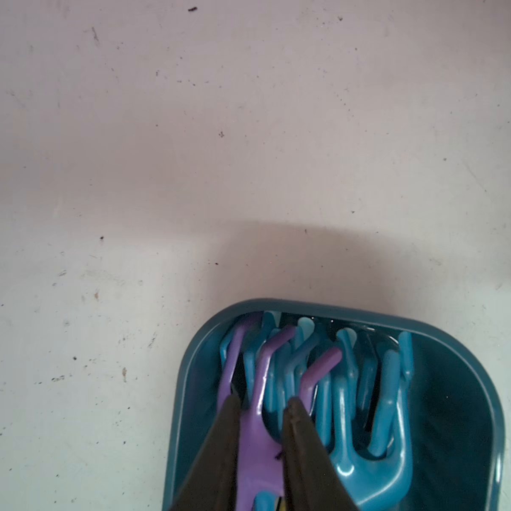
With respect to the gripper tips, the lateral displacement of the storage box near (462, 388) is 10.9 cm to the right.
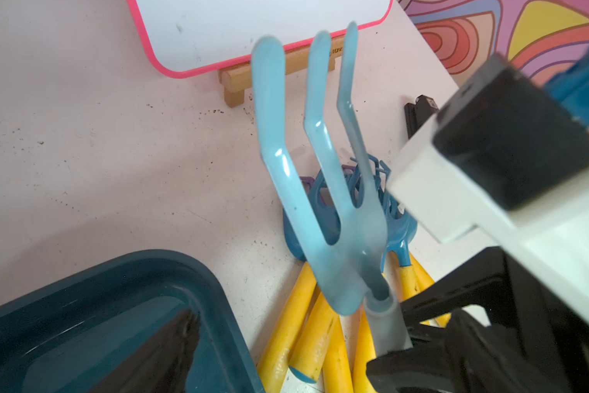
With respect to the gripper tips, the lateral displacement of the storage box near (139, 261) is 11.8 cm to the left.
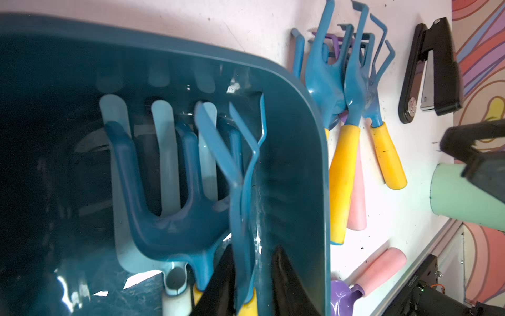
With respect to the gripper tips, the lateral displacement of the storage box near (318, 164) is 4.0 cm to the right.
